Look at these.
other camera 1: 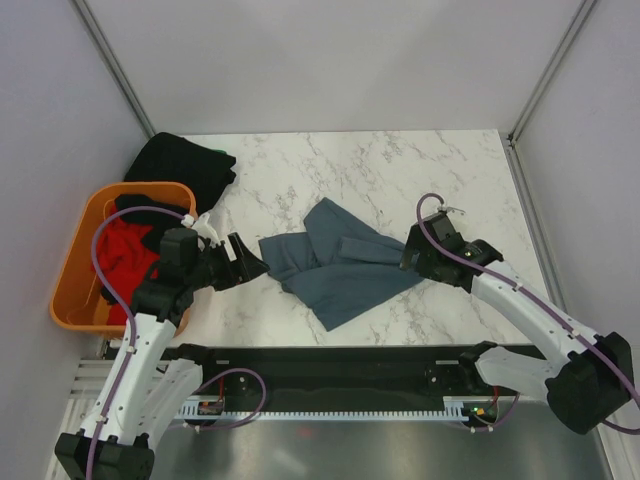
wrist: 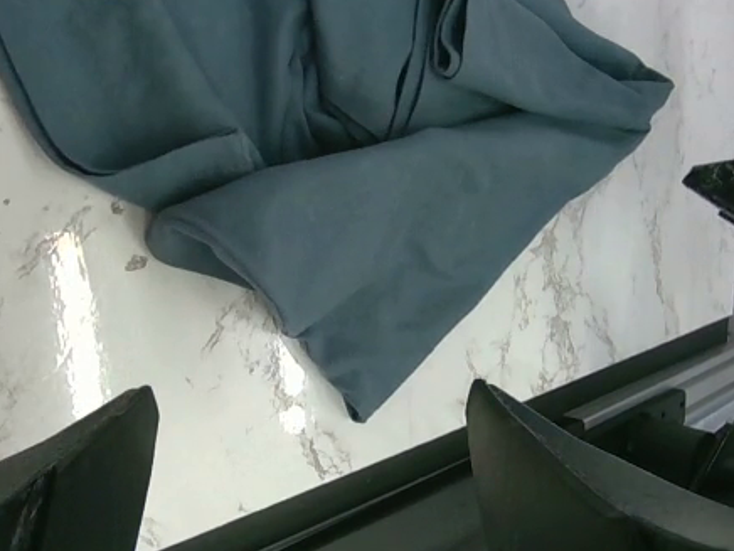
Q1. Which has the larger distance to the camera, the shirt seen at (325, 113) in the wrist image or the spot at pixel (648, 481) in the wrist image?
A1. shirt seen at (325, 113) in the wrist image

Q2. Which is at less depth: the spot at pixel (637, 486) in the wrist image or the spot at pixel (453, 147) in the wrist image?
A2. spot at pixel (637, 486) in the wrist image

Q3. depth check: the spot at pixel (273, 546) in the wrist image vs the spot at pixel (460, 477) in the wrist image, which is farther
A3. spot at pixel (460, 477) in the wrist image

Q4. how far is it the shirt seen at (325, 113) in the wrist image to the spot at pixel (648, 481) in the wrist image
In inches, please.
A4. 10.8

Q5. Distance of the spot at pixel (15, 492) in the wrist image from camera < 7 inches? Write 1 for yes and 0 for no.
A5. 1

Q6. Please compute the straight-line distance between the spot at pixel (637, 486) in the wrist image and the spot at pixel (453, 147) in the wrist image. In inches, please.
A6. 10.8

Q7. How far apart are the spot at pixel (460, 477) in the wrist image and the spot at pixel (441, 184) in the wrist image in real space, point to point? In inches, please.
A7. 8.5

